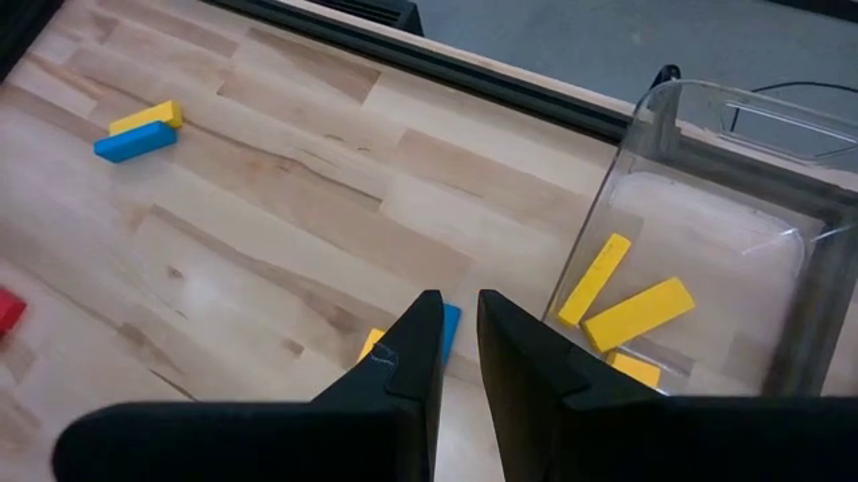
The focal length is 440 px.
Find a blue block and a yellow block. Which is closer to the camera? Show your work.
Blue block: pixel (138, 141), depth ≈ 44.1 cm
Yellow block: pixel (618, 245), depth ≈ 32.3 cm
Comparison: 32.3 < 44.1
Closer to the camera: yellow block
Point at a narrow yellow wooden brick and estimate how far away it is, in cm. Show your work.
Position in the image: (165, 113)
Opposite edges: (116, 120), (181, 113)
Size in the image = sqrt((181 - 116)^2 + (120 - 113)^2) = 65 px
Actual size ≈ 7.0 cm
Distance from the camera = focal length * actual size / size in the image = 440 * 7.0 / 65 = 47.4 cm
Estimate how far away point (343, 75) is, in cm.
44.2
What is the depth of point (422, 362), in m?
0.069
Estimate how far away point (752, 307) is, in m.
0.319
